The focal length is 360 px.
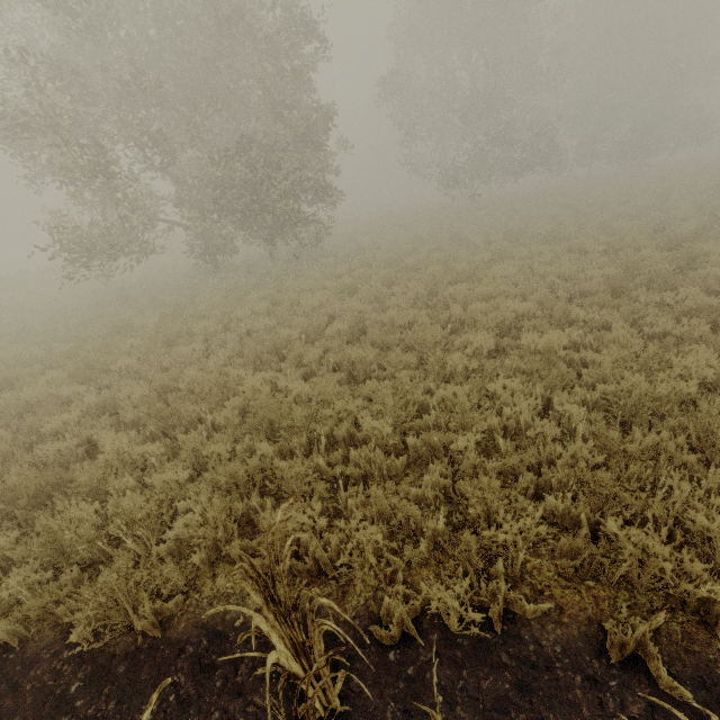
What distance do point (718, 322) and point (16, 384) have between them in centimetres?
1508

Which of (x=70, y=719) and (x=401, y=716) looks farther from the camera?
(x=70, y=719)

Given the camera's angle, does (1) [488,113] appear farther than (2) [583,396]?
Yes

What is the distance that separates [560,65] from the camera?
93.1 feet

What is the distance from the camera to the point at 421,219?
28.2m

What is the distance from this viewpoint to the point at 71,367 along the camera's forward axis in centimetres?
927

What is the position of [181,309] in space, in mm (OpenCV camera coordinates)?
(-7066, -1984, 14266)

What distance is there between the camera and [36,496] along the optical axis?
486 centimetres

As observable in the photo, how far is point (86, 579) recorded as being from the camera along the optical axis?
3.81 metres

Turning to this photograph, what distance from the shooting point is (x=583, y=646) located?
9.39 ft

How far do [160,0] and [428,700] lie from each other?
949 inches

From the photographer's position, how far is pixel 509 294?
32.6ft

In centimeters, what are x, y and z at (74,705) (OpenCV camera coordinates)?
(-240, 291, 303)

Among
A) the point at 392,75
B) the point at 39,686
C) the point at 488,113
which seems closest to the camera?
the point at 39,686

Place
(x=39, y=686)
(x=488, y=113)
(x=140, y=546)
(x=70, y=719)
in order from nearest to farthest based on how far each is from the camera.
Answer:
(x=70, y=719) → (x=39, y=686) → (x=140, y=546) → (x=488, y=113)

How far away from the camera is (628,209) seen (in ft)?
55.8

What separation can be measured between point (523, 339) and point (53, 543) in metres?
7.45

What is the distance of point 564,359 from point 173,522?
21.4ft

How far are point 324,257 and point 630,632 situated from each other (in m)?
17.2

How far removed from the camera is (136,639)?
3.43 meters

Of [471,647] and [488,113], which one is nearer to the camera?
[471,647]
